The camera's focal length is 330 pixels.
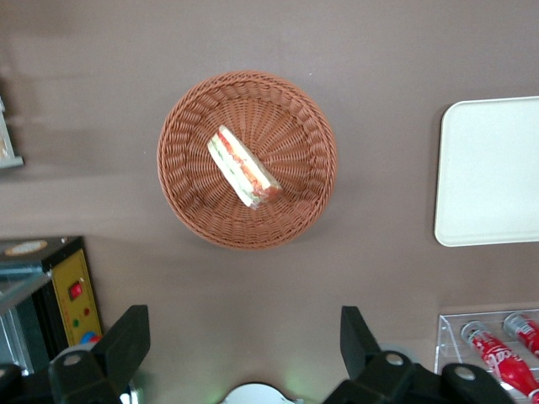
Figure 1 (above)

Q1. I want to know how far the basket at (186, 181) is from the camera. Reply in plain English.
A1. Looks like 57.4 cm.

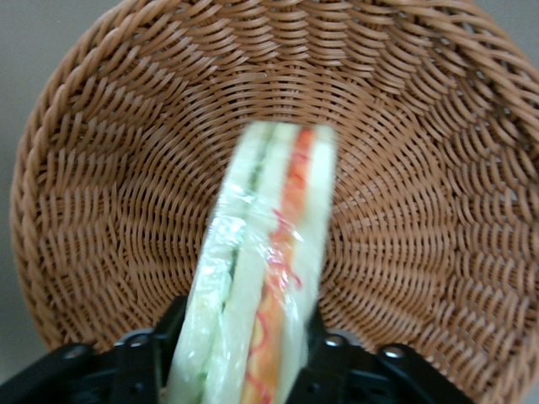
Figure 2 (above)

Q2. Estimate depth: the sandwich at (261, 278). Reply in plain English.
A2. Roughly 13.4 cm from the viewpoint.

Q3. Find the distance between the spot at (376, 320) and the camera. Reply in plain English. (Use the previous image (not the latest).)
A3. It's about 66.5 cm away.

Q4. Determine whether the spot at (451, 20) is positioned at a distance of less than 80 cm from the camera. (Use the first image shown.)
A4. yes

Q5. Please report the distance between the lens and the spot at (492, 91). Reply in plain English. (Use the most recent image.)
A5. The spot at (492, 91) sits about 15.2 cm away.

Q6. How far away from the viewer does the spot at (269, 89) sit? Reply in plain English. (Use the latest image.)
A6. That's 19.0 cm.

